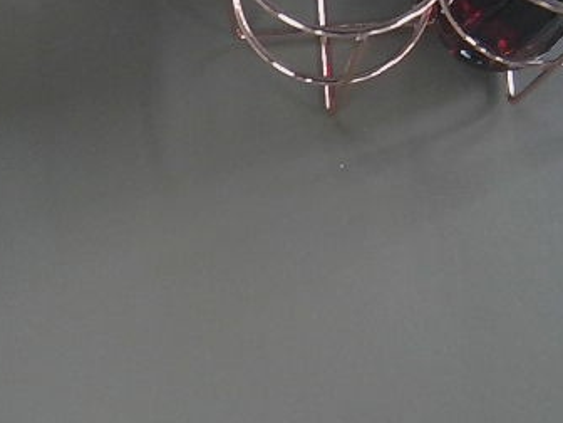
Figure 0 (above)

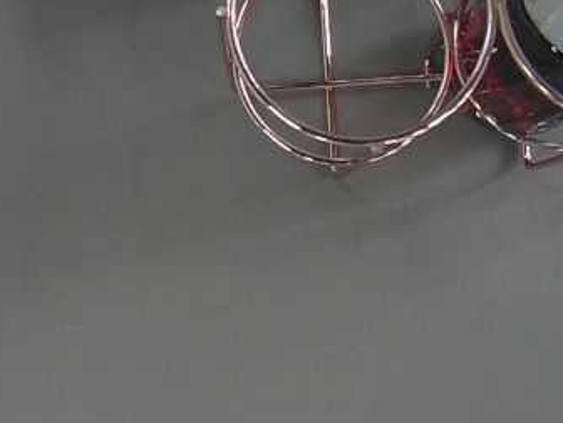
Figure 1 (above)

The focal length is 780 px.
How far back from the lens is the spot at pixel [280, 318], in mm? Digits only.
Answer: 356
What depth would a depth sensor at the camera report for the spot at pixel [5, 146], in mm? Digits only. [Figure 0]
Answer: 382
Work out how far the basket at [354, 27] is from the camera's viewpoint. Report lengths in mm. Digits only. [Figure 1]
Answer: 365
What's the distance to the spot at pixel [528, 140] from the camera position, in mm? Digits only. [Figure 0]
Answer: 387
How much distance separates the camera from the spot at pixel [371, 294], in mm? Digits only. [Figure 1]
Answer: 358
